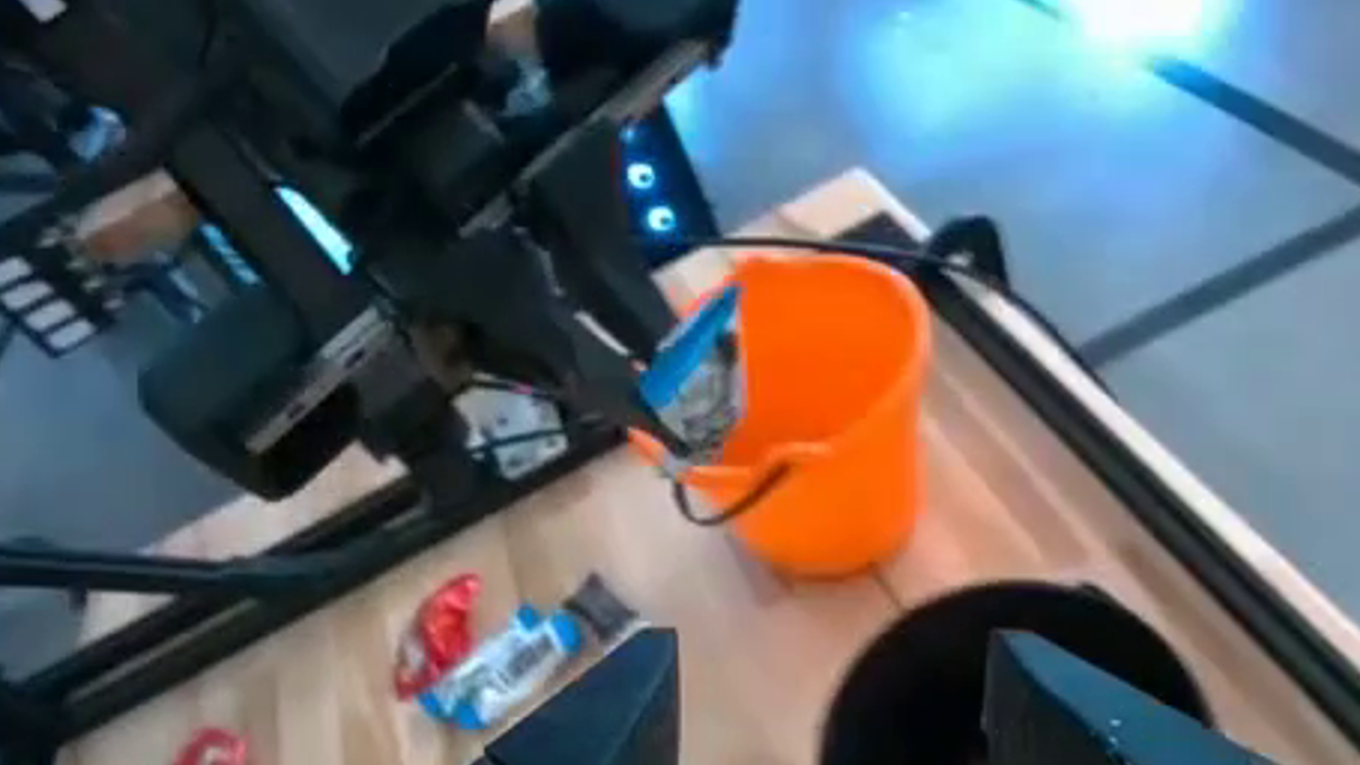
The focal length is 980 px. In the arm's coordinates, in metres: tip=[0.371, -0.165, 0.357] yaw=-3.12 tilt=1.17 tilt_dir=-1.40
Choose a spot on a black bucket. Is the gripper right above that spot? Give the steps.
Black bucket: at (901, 751)
Where the gripper would land: below the image
Error right in the image ≈ -0.048 m
Error up in the image ≈ 0.165 m
Image right, in the arm's axes = (cos(yaw), sin(yaw)) = (cos(-3.12), sin(-3.12)) = (-1.000, -0.022)
Image up, in the arm's axes = (-sin(yaw), cos(yaw)) = (0.022, -1.000)
Move = error right × image right + error up × image up = -0.048 × (-1.000, -0.022) + 0.165 × (0.022, -1.000) = (0.052, -0.164) m
New position = tip + move = (0.371, -0.165) + (0.052, -0.164) = (0.423, -0.329) m
Length of the move = √(0.052² + (-0.164)²) = 0.172 m
Lined up (within 0.02 m)? 0.172 ≥ 0.02, so no
